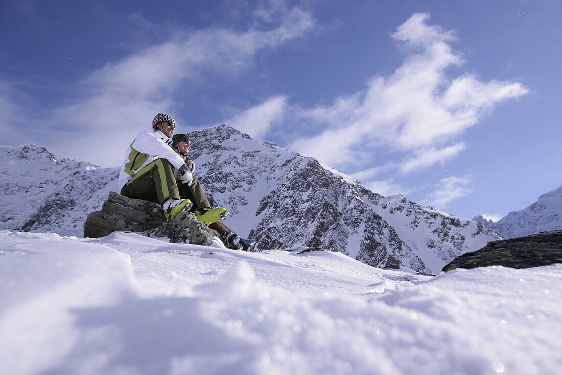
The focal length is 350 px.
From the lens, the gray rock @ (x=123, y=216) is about 4.3 m away.
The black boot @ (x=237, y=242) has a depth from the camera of 3.8 m.
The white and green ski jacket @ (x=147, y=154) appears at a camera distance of 4.0 m.
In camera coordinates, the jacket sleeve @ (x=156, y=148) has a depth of 3.9 m.
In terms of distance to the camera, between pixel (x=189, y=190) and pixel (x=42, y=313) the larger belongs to pixel (x=189, y=190).
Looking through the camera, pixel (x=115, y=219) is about 4.2 m away.
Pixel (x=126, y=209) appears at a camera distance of 4.3 m.
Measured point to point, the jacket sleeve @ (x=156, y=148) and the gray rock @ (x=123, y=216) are 1.0 m apart.
